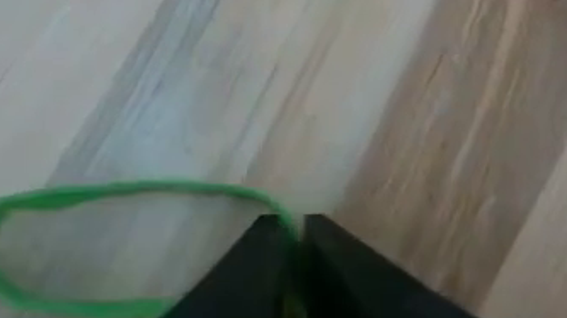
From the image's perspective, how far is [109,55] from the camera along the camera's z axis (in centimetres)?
11.5

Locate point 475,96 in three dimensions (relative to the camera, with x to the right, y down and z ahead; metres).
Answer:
(0.039, -0.013, 0.116)

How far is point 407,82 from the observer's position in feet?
0.380

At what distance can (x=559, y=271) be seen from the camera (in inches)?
4.42

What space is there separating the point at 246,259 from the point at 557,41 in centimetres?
8.1

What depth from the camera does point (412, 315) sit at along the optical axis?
68 millimetres

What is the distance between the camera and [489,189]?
4.48 inches

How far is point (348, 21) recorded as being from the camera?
0.384ft

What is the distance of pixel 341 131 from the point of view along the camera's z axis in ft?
0.375

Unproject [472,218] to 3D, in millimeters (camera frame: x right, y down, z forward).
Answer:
(37, 12, 113)

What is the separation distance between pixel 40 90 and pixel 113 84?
0.052 ft

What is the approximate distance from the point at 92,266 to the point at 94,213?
0.035 ft

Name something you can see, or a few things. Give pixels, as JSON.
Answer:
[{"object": "green band", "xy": [65, 249]}]

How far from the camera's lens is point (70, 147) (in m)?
0.113

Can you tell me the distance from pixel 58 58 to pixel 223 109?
0.123 feet
